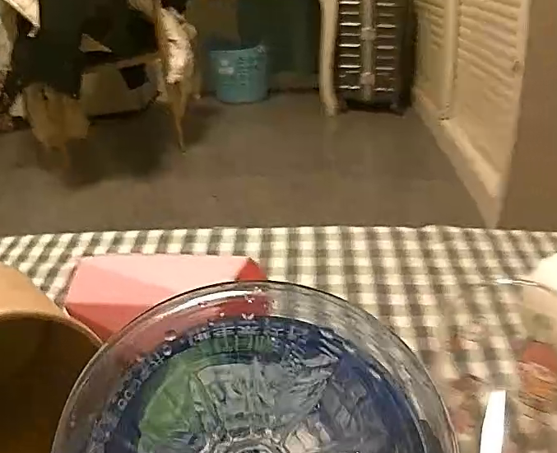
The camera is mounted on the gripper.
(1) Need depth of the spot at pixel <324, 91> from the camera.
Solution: 2284 mm
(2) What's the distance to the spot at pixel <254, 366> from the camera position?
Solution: 84 mm
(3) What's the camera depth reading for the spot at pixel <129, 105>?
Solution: 2284 mm
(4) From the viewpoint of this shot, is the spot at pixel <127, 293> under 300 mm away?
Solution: Yes
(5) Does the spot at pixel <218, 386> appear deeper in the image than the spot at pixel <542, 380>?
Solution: No
